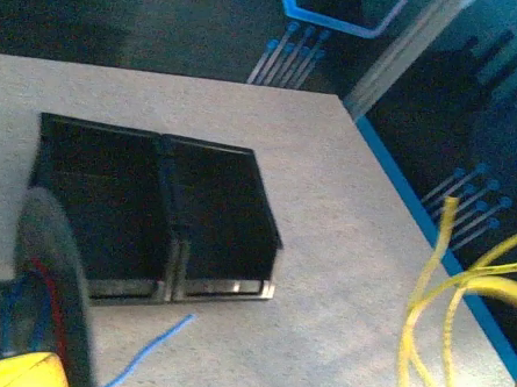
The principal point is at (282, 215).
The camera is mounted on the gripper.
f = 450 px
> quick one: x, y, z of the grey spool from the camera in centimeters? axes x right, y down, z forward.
(-13.7, 7.2, 26.3)
